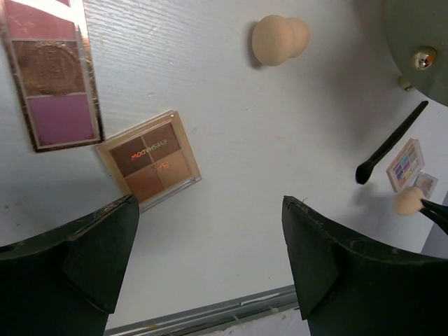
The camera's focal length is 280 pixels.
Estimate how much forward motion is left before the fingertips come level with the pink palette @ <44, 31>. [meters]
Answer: 0.089 m
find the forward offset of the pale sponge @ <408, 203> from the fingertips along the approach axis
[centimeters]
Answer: 11.3 cm
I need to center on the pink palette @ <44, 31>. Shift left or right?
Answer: left
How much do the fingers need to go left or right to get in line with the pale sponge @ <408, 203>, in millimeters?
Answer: 253 mm right
